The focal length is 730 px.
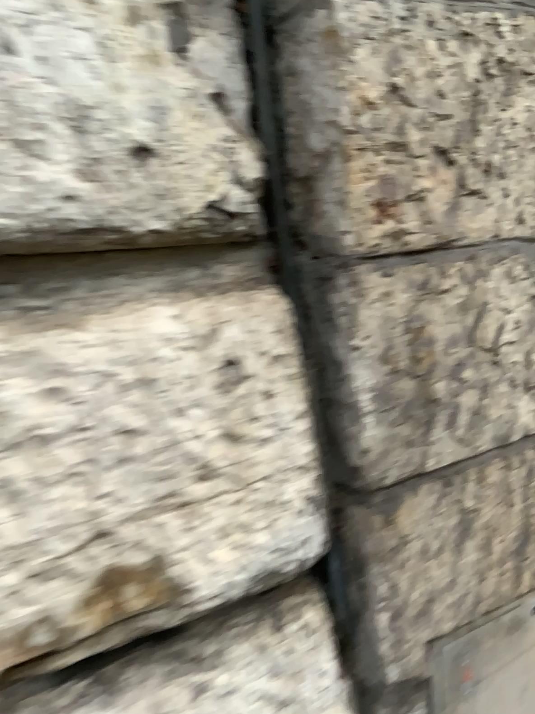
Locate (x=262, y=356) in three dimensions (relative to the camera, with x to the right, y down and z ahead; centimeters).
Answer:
(-1, 0, 90)

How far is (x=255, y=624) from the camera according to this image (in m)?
0.96

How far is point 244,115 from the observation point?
0.93 m

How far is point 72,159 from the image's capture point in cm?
78

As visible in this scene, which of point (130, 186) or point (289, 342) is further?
point (289, 342)

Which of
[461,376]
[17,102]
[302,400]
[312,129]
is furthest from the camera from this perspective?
[461,376]

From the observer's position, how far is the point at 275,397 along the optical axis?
906 mm

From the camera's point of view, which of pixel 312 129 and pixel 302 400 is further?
pixel 302 400

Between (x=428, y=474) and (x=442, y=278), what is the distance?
27cm

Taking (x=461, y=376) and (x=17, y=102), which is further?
(x=461, y=376)

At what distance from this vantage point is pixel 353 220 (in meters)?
0.89

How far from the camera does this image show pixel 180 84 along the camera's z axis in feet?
2.81

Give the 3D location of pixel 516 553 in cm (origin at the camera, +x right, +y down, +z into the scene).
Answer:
(38, 30, 112)

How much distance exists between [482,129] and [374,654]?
725 mm

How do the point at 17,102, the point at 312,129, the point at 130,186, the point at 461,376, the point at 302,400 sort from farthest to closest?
the point at 461,376
the point at 302,400
the point at 312,129
the point at 130,186
the point at 17,102

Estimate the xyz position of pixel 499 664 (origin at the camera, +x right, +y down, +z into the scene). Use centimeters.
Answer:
(35, 47, 112)

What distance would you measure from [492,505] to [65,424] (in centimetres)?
64

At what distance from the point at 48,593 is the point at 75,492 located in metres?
0.11

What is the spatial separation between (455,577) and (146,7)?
2.83 feet

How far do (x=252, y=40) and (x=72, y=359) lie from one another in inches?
19.2

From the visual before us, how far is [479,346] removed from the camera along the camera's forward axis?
1.02 m

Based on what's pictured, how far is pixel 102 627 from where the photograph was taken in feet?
2.71

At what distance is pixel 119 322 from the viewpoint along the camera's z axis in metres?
0.81
